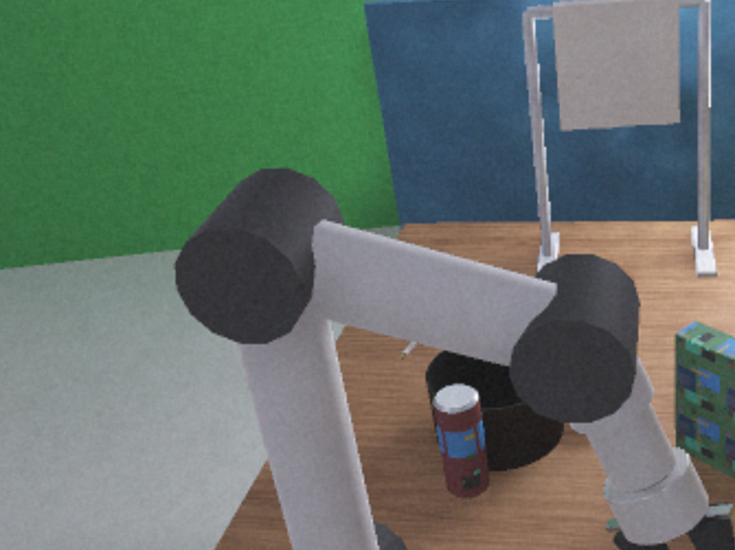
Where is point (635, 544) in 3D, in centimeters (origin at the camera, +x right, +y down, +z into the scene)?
(23.1, 23.3, 84.0)

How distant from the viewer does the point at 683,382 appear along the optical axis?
113.1 centimetres

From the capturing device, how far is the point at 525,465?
1210 mm

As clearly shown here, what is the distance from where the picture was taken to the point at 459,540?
3.672 feet

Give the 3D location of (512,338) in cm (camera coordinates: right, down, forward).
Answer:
(11.1, 4.9, 76.1)

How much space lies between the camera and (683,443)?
117.3cm

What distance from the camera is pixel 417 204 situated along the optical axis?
1853 millimetres

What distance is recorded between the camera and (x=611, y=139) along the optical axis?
1.678 metres

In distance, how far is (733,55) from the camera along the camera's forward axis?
5.082 ft

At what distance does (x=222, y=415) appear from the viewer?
2885mm

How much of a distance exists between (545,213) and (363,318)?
0.906 m

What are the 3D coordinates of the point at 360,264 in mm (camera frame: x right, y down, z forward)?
(-4, -8, 753)

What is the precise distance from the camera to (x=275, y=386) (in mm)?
798
